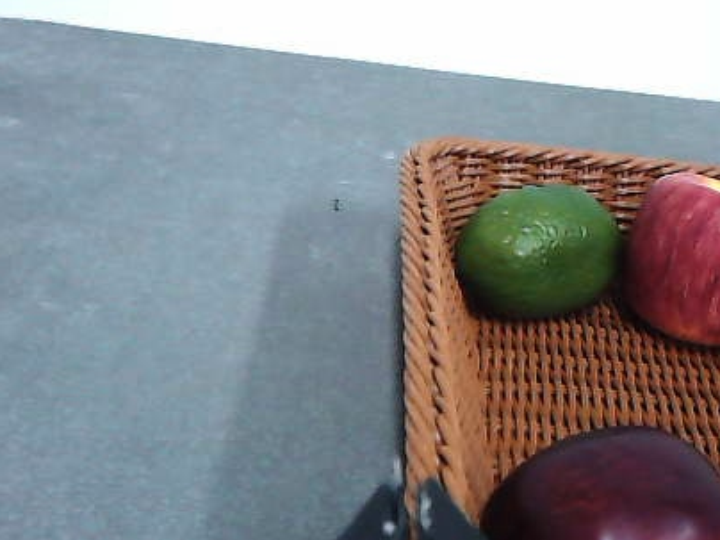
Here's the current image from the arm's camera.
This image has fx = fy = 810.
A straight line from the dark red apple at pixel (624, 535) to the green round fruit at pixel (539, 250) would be 16.3 cm long.
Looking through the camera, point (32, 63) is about 63.0 cm away.
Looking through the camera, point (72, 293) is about 37.1 cm away.
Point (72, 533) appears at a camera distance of 25.6 cm.
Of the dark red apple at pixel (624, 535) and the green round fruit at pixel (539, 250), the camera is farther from the green round fruit.
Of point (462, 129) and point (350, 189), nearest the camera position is point (350, 189).
